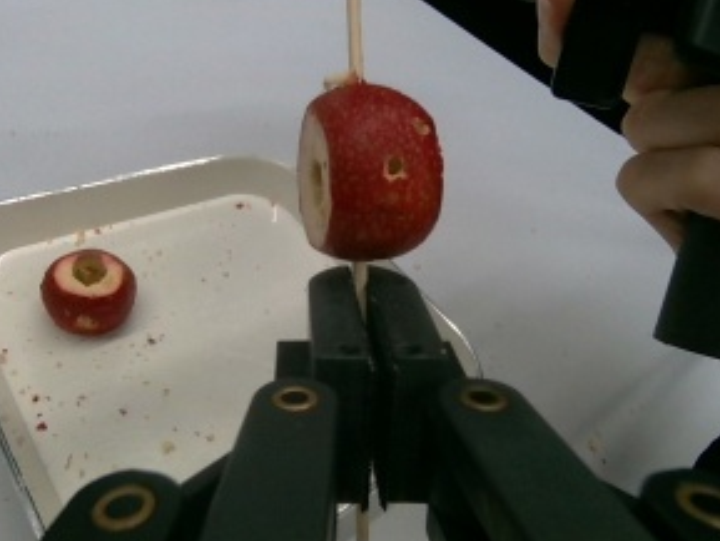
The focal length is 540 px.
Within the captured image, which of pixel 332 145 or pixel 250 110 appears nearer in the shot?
pixel 332 145

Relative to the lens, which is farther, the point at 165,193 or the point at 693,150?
the point at 165,193

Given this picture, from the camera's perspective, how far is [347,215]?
0.256 ft

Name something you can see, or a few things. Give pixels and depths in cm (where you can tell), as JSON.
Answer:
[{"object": "cored red hawthorn fruit", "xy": [369, 170], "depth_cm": 7.6}, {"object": "tray", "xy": [8, 218], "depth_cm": 18.0}, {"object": "thin wooden skewer", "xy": [352, 26]}]

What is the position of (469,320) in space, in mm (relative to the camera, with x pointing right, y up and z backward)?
(47, -22, -245)

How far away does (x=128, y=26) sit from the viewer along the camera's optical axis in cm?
33.5

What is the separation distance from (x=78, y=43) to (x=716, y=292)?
1.081 feet

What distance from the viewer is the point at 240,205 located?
24.4cm

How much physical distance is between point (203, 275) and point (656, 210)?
0.492 ft

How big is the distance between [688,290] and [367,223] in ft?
0.32

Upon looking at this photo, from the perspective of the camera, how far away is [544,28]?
153mm

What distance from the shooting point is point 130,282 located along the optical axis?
0.17 metres

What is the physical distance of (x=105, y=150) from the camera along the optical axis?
0.24 m

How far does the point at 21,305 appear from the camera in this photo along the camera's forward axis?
171 millimetres

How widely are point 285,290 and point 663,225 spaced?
13.0 cm

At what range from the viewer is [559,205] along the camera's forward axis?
0.35 m

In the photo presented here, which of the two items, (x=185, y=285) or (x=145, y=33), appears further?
(x=145, y=33)

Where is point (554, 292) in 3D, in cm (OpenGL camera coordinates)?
(9.5, -1.1, -28.1)
